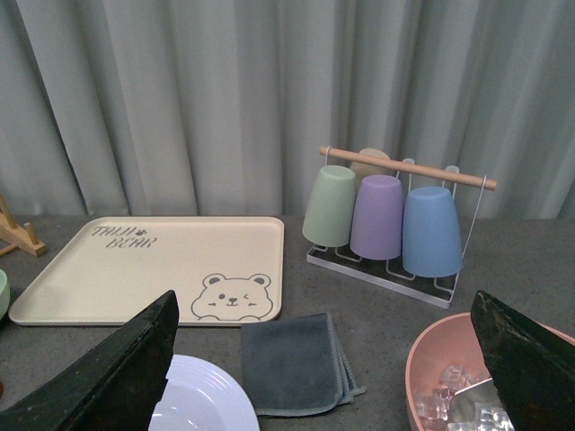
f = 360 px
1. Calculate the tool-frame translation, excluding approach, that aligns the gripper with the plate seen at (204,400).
left: 3.7 inches, down: 10.9 inches
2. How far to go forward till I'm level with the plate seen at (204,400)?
5.9 inches
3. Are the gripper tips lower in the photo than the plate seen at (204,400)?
no
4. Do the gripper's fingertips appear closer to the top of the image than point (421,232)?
no
